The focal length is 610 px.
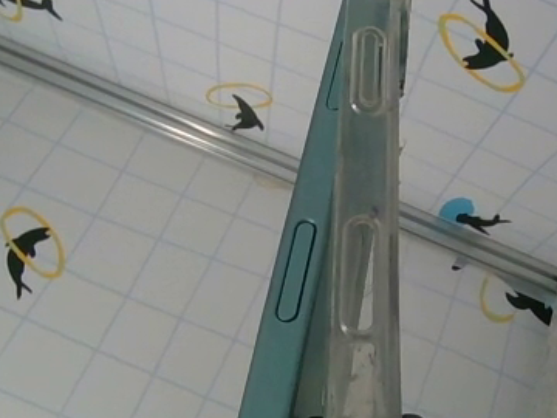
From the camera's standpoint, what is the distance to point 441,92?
2.070ft

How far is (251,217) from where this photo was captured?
0.856 m

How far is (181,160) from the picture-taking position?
0.884 m

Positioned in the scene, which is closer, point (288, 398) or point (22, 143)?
point (288, 398)

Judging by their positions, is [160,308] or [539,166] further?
[160,308]

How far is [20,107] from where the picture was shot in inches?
35.32

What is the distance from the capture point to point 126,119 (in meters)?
0.895

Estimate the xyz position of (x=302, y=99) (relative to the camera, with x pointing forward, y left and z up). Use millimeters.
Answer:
(748, -31, 133)

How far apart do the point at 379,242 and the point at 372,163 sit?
0.045 feet

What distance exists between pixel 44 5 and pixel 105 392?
488mm

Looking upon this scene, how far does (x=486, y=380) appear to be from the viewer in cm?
78.0

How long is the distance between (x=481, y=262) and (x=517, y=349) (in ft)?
0.425

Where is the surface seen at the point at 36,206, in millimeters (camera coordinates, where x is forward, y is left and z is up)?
(841, 317, 2)

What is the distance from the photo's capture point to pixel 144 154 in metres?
0.884

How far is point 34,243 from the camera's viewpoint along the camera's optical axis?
2.690 ft

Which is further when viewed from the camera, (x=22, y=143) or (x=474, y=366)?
(x=22, y=143)

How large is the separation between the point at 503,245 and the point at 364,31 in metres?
0.787
